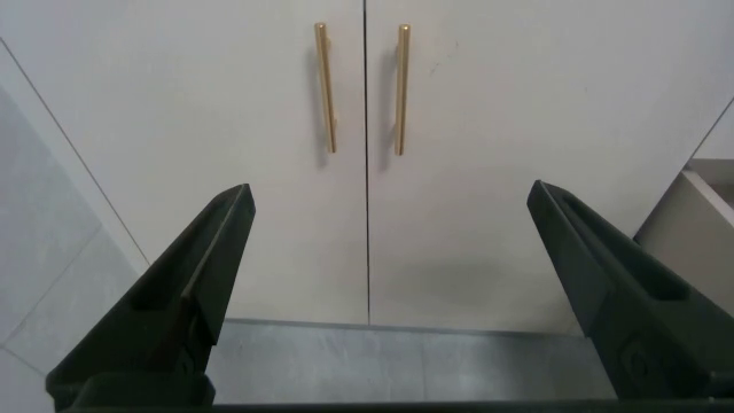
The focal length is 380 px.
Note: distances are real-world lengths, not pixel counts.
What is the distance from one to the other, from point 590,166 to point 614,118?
0.214 feet

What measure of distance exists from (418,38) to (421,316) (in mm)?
500

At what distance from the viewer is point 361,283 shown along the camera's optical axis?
63.6cm

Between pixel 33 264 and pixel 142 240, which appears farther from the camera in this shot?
pixel 142 240

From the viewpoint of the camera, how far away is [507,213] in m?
0.505

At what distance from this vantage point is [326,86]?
38.6cm

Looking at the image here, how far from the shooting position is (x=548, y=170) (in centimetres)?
45.2

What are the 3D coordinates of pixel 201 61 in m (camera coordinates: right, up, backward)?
(-0.169, 0.153, -0.385)

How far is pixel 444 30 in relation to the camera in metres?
0.347

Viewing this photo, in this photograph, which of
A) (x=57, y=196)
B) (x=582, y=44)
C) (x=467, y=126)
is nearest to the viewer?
(x=582, y=44)

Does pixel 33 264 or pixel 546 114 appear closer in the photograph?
pixel 546 114

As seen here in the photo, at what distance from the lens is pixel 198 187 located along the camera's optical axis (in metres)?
0.509

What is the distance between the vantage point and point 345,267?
1.994 ft

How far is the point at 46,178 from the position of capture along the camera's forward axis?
1.623 feet

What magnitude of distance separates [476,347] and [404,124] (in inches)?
23.21

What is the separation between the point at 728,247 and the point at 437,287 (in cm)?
37.7

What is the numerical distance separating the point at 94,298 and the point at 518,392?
780 mm

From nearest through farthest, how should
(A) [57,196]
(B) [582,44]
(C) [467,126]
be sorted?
(B) [582,44]
(C) [467,126]
(A) [57,196]

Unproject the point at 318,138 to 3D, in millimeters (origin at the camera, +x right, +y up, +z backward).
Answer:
(-55, 84, -439)

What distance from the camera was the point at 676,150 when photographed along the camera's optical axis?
0.424m

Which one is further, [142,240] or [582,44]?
[142,240]

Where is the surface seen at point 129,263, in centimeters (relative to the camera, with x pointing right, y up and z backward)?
(-40.9, -9.2, -64.5)

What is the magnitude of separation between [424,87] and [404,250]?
0.261m
